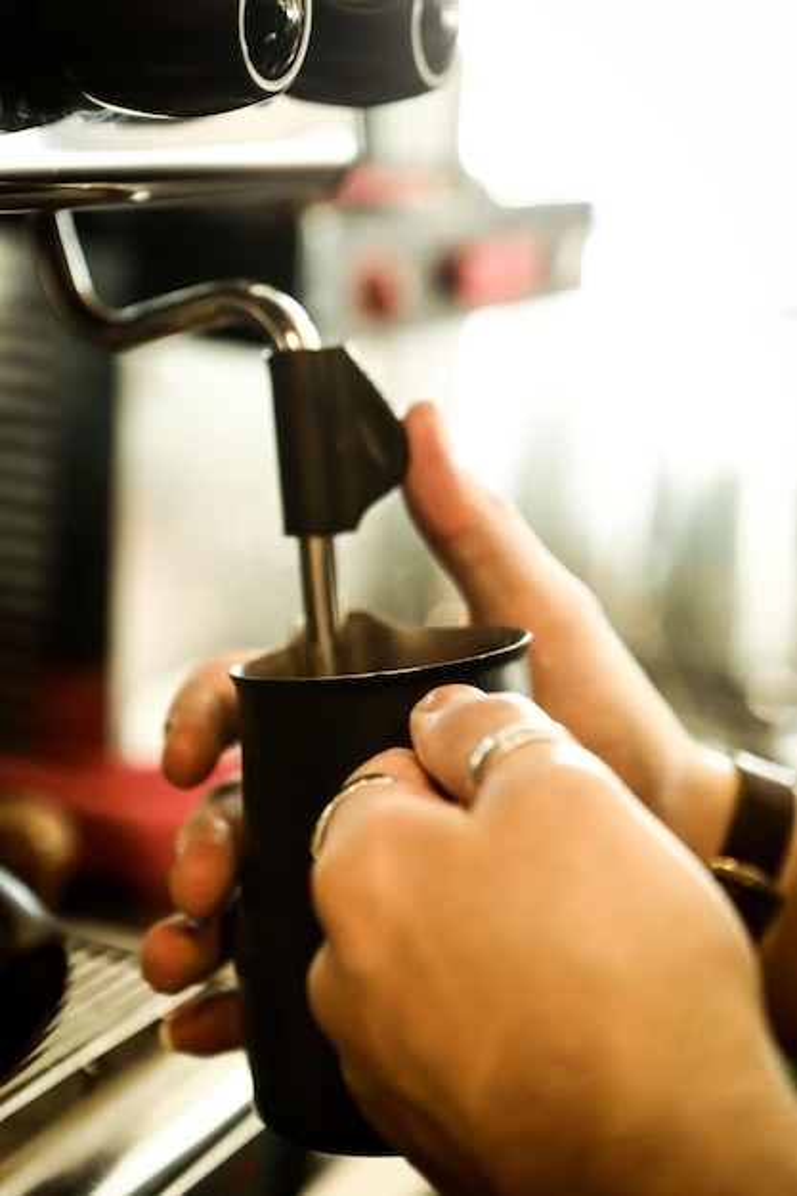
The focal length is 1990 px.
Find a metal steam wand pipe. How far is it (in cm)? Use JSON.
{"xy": [193, 320], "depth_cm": 49.4}
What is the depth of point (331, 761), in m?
0.43
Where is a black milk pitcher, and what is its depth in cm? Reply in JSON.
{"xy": [285, 818], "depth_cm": 43.4}
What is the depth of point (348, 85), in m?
0.48
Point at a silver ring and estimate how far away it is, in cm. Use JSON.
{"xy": [511, 744], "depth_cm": 41.1}
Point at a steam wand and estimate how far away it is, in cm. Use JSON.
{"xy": [306, 407], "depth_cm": 46.8}
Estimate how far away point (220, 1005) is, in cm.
50.6
